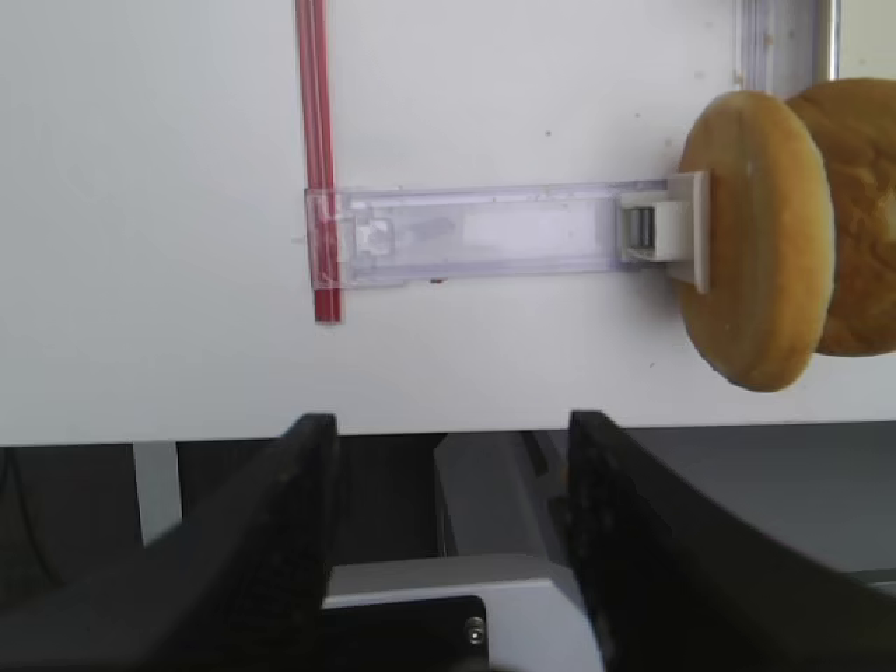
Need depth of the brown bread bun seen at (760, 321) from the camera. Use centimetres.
19.0
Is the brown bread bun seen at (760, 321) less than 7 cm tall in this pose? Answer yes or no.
no
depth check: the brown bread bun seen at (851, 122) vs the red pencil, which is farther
red pencil
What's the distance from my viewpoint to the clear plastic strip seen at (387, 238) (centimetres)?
27.0
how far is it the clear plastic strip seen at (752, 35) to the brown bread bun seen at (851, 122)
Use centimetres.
7.1
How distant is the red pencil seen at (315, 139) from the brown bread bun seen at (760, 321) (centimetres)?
17.0
